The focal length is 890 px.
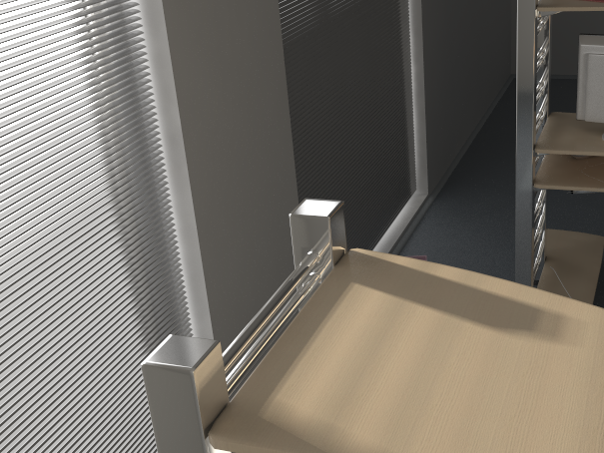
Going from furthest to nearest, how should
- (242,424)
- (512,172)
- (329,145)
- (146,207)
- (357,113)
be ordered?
(512,172), (357,113), (329,145), (146,207), (242,424)

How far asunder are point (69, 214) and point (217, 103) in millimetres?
734

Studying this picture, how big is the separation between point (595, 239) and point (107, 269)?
2903 mm

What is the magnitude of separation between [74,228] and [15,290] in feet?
0.88

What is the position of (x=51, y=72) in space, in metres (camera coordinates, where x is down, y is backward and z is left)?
(-0.38, -2.24, 0.62)

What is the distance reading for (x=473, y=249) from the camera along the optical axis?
16.0 feet

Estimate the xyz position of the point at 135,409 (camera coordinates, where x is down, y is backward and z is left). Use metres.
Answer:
(0.55, -2.66, 0.50)

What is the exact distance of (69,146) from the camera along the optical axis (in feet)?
7.52

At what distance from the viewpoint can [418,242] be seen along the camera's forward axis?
502 centimetres

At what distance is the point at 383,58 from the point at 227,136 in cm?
199

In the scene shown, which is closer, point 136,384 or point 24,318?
point 24,318

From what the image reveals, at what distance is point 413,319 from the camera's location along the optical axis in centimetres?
129

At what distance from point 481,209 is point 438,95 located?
802 millimetres

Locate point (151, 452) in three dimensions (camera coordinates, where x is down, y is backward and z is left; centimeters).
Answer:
(70, -278, 47)

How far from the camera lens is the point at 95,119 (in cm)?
241

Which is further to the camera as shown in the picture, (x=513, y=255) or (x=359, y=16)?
(x=513, y=255)

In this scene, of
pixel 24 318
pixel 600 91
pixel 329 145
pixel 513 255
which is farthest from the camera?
pixel 513 255

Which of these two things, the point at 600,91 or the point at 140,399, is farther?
the point at 600,91

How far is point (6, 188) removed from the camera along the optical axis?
6.86ft

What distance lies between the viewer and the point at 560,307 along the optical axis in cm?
128

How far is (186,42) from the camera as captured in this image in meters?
2.67

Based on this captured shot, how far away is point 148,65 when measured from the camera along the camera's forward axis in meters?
2.64

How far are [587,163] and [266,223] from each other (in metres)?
1.55
